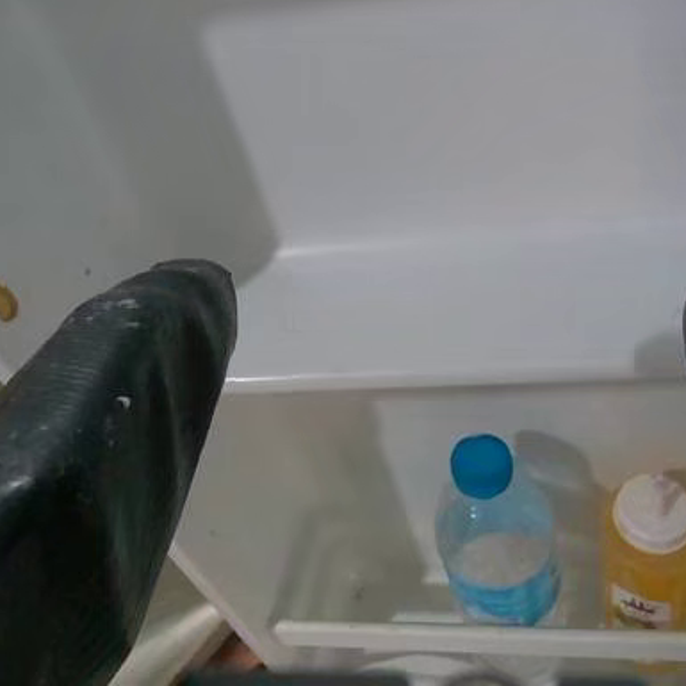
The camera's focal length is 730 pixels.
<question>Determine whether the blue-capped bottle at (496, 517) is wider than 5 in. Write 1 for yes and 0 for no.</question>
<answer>0</answer>
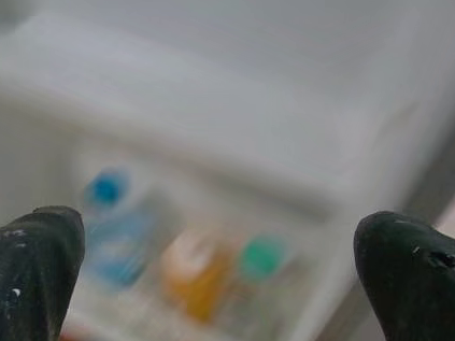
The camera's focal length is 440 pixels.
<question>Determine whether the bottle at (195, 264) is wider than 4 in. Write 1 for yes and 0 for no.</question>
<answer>0</answer>
